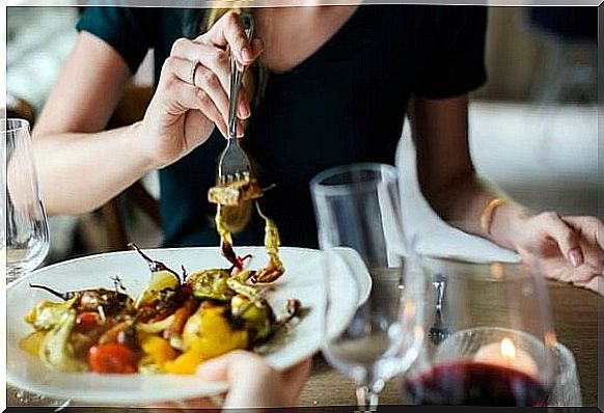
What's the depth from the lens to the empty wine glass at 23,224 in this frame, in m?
1.35
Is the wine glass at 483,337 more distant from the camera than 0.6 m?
yes
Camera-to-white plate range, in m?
1.34
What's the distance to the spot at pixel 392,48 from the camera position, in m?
1.35
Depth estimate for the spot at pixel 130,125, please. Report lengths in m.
1.35
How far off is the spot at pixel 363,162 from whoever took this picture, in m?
1.34
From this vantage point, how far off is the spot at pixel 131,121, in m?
1.35
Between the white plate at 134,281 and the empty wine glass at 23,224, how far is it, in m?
0.10
